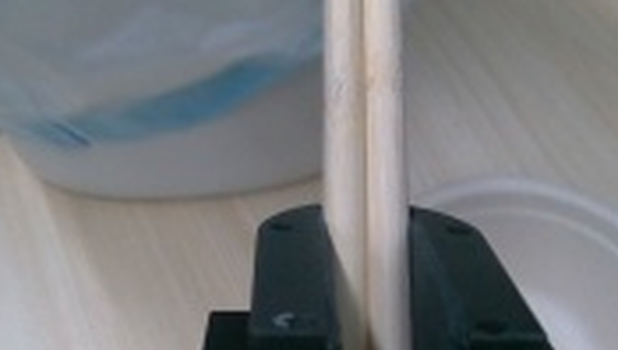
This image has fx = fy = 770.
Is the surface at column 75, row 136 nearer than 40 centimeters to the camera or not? yes
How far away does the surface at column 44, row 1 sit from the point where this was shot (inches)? 8.3 inches
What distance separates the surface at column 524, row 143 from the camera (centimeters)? 36.6 centimeters
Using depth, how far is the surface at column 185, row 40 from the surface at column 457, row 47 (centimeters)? 20.4 centimeters
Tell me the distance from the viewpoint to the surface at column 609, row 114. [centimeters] 37.7 centimeters
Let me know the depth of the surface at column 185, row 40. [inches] 9.1 inches
